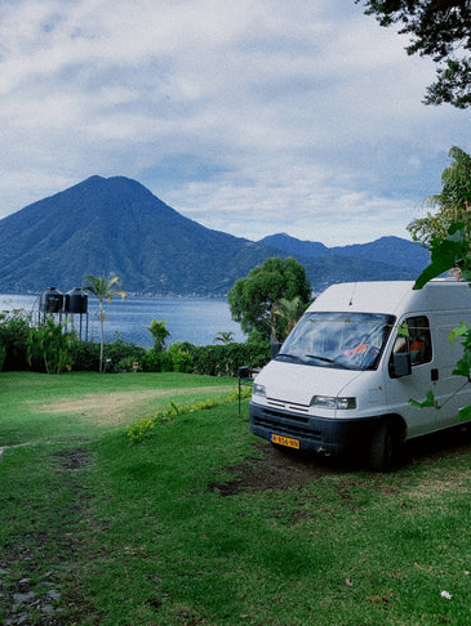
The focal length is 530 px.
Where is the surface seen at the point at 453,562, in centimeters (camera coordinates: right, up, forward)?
(174, -199, 445)

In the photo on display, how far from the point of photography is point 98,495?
22.2 ft

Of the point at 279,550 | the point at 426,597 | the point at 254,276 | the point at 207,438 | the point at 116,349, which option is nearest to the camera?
the point at 426,597

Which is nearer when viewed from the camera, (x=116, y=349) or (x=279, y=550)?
(x=279, y=550)

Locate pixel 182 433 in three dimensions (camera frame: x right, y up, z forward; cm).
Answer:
(-91, -205, 920)

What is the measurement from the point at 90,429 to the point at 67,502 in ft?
14.8

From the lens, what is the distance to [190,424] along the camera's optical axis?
9700mm

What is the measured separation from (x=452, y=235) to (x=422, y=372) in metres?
6.90

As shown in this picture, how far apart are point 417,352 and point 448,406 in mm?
1159

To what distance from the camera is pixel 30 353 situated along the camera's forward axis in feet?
76.6

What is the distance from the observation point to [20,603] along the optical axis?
416cm

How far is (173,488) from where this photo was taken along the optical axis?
6.76 m

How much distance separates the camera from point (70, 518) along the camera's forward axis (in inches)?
236

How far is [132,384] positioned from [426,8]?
1612 cm

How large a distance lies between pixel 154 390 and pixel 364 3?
12991 millimetres

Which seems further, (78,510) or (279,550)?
(78,510)

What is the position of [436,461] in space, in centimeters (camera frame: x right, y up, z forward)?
(279, -206, 765)

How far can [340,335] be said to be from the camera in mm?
7760

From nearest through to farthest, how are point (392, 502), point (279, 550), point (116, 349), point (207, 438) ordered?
point (279, 550) < point (392, 502) < point (207, 438) < point (116, 349)

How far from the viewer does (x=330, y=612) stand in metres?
3.93

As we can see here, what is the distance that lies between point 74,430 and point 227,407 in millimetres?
3127

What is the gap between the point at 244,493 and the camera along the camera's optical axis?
649 cm

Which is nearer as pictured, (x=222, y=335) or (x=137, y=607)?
(x=137, y=607)
